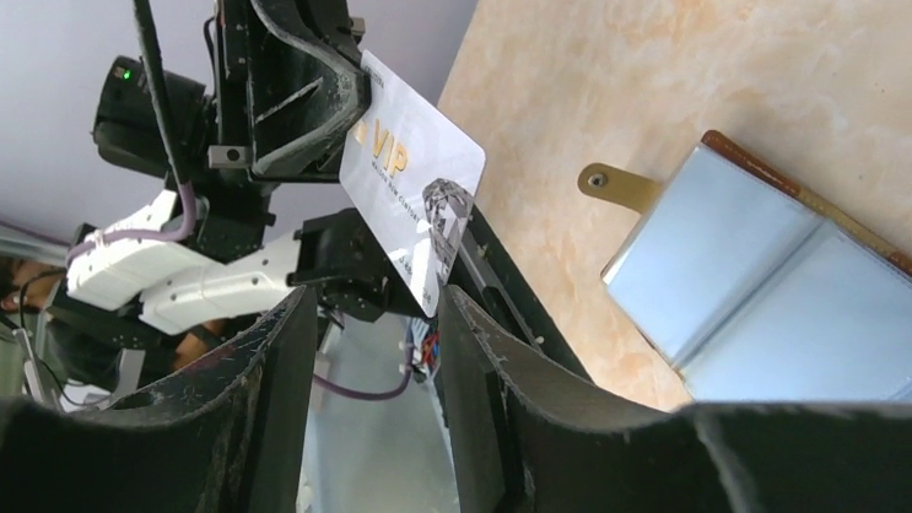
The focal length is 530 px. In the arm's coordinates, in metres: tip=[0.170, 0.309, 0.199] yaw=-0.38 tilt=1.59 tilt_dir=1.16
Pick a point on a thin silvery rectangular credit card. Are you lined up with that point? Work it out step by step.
Thin silvery rectangular credit card: pixel (411, 162)
Spot straight below the gripper: (820, 404)
Error right in the image ≈ 0.016 m, after correcting for the viewing angle (in raw pixels, the point is left of the landing spot)
Error up in the image ≈ 0.041 m
Image right, in the arm's axes = (cos(yaw), sin(yaw)) = (cos(-0.38), sin(-0.38)) = (0.929, -0.371)
Image up, in the arm's axes = (-sin(yaw), cos(yaw)) = (0.371, 0.929)
Move = error right * image right + error up * image up = 0.016 * (0.929, -0.371) + 0.041 * (0.371, 0.929) = (0.030, 0.032) m
Goal = tip + move = (0.170, 0.309) + (0.030, 0.032) = (0.200, 0.341) m
Distance to move = sqrt(0.030^2 + 0.032^2) = 0.044 m
Lined up (within 0.02 m)? 0.044 >= 0.02, so no
